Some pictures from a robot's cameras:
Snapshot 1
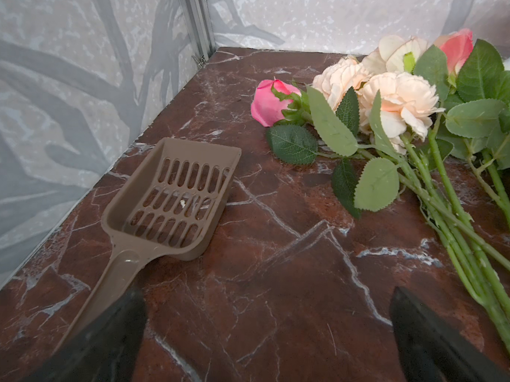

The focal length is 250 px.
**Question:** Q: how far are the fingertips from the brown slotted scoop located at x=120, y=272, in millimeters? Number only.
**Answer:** 125

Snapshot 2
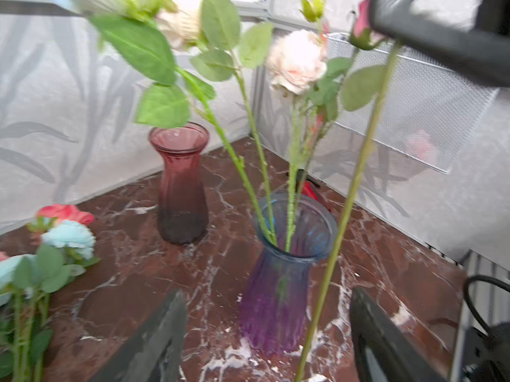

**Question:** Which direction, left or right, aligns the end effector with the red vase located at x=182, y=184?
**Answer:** left

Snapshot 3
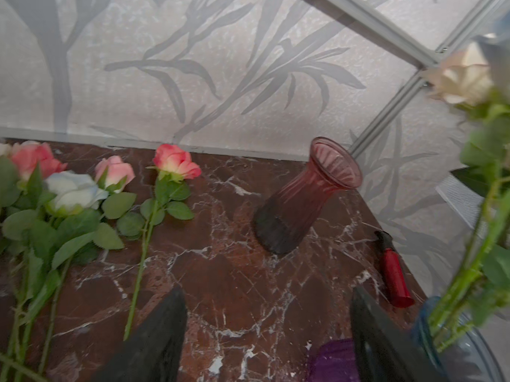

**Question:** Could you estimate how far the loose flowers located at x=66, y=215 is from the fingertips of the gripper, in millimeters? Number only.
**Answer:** 348

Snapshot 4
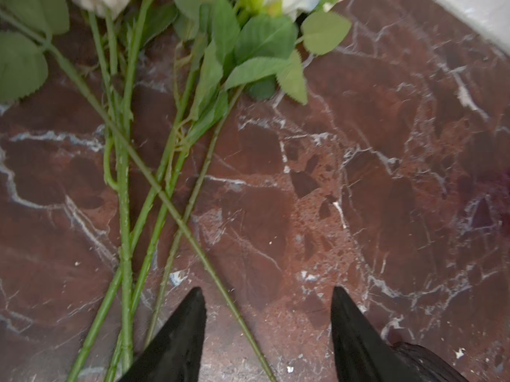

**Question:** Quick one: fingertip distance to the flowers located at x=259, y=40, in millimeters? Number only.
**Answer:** 171

